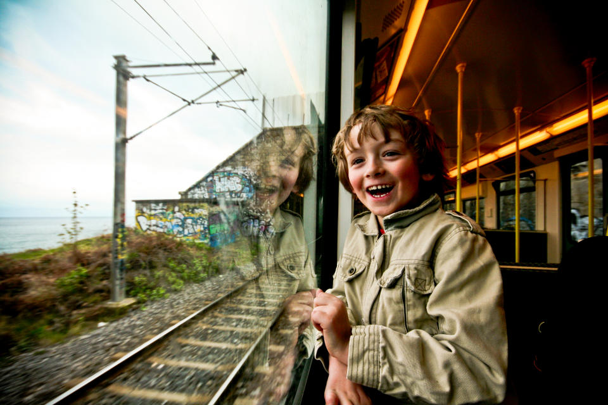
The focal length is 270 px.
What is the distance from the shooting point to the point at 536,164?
5.07 m

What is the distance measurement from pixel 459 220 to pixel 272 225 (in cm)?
53

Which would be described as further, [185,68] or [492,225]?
[492,225]

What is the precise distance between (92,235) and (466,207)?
940cm

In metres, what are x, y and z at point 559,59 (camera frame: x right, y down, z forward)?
(2.23, -1.25, 2.35)

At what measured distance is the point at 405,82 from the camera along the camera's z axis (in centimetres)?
272

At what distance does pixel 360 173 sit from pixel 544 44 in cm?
251

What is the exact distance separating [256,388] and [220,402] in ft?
0.64

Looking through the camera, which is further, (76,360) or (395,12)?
(395,12)

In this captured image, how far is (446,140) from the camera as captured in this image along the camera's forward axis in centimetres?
482

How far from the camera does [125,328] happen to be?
359 mm

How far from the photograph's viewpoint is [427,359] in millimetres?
503

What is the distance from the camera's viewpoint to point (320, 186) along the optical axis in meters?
1.53

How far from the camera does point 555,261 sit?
4473mm

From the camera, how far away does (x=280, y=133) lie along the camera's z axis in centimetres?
93

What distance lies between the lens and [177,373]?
1.61 ft

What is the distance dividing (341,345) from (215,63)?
0.63m

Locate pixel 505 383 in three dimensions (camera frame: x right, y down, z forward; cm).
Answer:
(35, 32, 47)

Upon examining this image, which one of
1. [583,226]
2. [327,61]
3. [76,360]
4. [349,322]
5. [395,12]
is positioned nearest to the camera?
[76,360]

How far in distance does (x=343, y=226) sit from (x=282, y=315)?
718 millimetres

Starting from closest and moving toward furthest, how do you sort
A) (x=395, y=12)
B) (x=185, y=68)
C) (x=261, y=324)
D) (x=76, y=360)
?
1. (x=76, y=360)
2. (x=185, y=68)
3. (x=261, y=324)
4. (x=395, y=12)

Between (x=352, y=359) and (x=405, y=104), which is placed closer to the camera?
(x=352, y=359)

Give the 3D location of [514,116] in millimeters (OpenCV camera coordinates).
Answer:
(2825, -1151, 3621)
